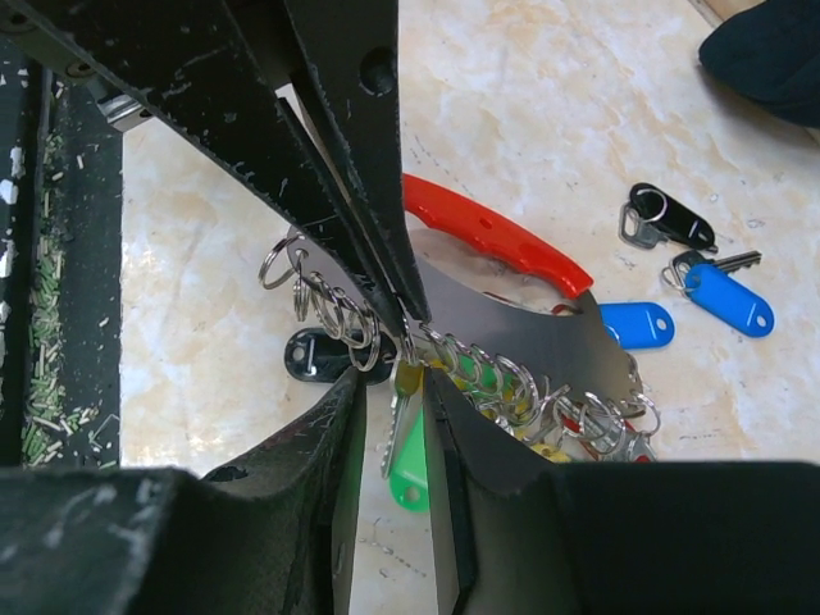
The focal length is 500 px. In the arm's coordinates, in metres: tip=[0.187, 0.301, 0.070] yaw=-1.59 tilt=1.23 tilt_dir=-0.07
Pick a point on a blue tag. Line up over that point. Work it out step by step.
Blue tag: pixel (721, 295)
Going straight down, the gripper lands at: (376, 412)
Offset right in the picture ≈ 0.163 m
Offset up in the picture ≈ 0.058 m
Picture right, in the arm's axes = (cos(yaw), sin(yaw)) = (cos(-1.59), sin(-1.59)) = (-0.019, -1.000)
Picture up, in the arm's axes = (-sin(yaw), cos(yaw)) = (1.000, -0.019)
Move = offset right × picture right + offset up × picture up = 0.163 × (-0.019, -1.000) + 0.058 × (1.000, -0.019) = (0.055, -0.164) m
New position = tip + move = (0.187, 0.301) + (0.055, -0.164) = (0.242, 0.137) m
Distance to move = √(0.055² + (-0.164)²) = 0.173 m
Lined up before the move (within 0.02 m)? 0.173 ≥ 0.02, so no
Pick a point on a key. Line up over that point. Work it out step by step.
Key: pixel (400, 406)
Going straight down, the gripper lands at: (376, 412)
Offset right in the picture ≈ 0.009 m
Offset up in the picture ≈ 0.001 m
Picture right, in the arm's axes = (cos(yaw), sin(yaw)) = (cos(-1.59), sin(-1.59)) = (-0.019, -1.000)
Picture up, in the arm's axes = (-sin(yaw), cos(yaw)) = (1.000, -0.019)
Move = offset right × picture right + offset up × picture up = 0.009 × (-0.019, -1.000) + 0.001 × (1.000, -0.019) = (0.001, -0.009) m
New position = tip + move = (0.187, 0.301) + (0.001, -0.009) = (0.188, 0.292) m
Distance to move = √(0.001² + (-0.009)²) = 0.009 m
Lined up before the move (within 0.02 m)? 0.009 < 0.02, so yes
